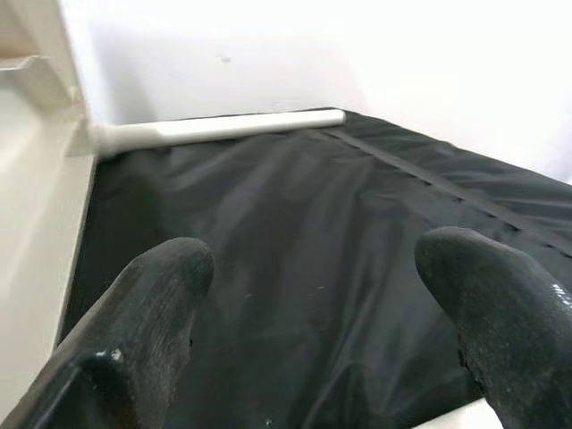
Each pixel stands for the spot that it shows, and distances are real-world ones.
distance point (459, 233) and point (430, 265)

1.1 cm.

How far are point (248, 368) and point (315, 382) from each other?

2.9 cm.

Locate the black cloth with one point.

(295, 232)

